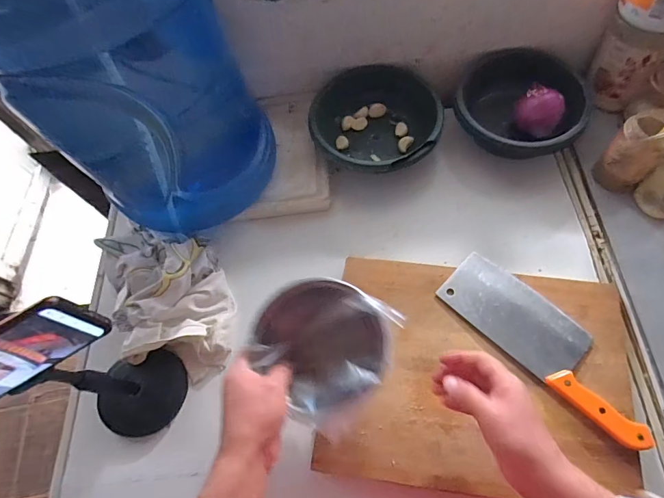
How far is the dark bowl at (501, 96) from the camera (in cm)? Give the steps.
Opposite edges: (453, 107), (591, 106)
Actual span ≈ 22.6 cm
Span in pixels = √((591 - 453)² + (107 - 106)²) = 138 px
Focal length ≈ 400 px
Depth = focal length · actual span / span in pixels = 400 · 22.6 / 138 = 65.5 cm
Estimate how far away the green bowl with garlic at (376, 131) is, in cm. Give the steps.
Opposite edges: (307, 120), (444, 119)
Actual span ≈ 22.8 cm
Span in pixels = √((444 - 307)² + (120 - 119)²) = 137 px
Depth = focal length · actual span / span in pixels = 400 · 22.8 / 137 = 66.6 cm
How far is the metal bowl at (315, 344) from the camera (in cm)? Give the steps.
Opposite edges: (361, 290), (291, 415)
Actual span ≈ 15.2 cm
Span in pixels = √((361 - 291)² + (415 - 290)²) = 143 px
Depth = focal length · actual span / span in pixels = 400 · 15.2 / 143 = 42.5 cm
